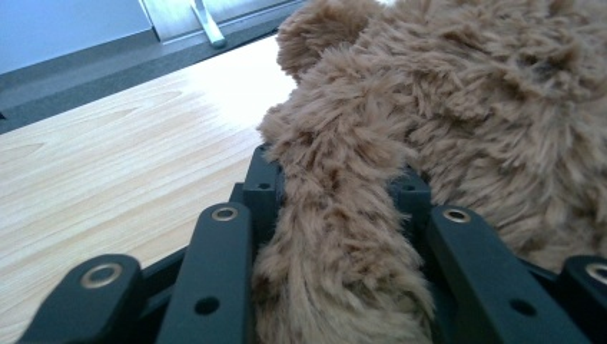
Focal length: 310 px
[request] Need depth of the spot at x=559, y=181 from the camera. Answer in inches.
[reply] 3.3
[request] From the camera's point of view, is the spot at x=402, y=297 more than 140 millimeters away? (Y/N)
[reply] N.
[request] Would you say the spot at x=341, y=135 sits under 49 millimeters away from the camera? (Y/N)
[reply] N.
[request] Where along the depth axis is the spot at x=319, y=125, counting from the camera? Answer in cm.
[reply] 9.1
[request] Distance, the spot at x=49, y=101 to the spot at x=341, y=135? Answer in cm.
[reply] 164.5
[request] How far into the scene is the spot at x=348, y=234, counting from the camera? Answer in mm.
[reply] 76
